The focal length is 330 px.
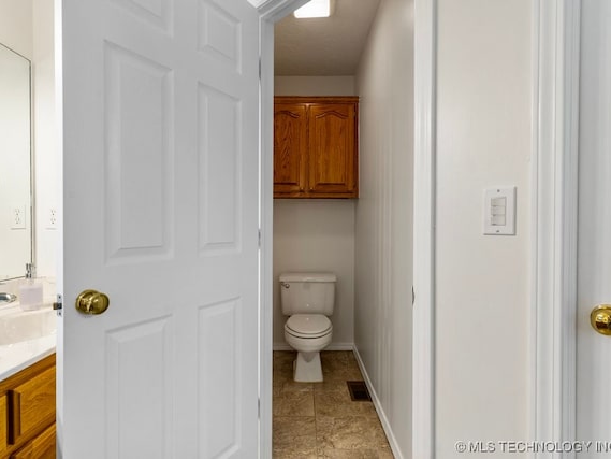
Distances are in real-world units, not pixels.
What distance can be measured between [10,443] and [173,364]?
1.35 ft

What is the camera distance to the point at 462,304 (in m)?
0.89

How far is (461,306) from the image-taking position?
0.89 m

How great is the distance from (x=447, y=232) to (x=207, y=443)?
112 cm

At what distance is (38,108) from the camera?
1.50 m

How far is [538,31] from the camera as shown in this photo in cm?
72

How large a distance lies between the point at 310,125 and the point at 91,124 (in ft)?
7.33

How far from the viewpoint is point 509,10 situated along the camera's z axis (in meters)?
0.77

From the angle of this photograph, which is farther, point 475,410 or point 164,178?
point 164,178

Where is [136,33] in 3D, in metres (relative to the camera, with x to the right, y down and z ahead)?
(-0.49, -0.57, 0.97)

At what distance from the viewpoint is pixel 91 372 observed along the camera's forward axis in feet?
2.90

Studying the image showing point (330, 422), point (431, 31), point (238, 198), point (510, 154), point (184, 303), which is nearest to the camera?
point (510, 154)

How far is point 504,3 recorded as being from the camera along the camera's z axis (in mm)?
784

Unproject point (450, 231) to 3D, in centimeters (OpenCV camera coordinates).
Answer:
(40, 1, 91)

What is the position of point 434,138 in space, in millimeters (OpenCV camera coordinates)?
(371, -263, 949)

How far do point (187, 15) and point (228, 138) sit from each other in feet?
1.36

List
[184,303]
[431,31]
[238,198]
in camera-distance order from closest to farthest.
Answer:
[431,31], [184,303], [238,198]

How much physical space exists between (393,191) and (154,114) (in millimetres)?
1184

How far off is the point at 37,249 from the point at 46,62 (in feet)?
2.81

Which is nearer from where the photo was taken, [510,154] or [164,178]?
[510,154]

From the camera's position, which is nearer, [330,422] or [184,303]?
[184,303]

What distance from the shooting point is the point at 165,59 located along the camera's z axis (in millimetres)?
1046

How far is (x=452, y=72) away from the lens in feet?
2.94
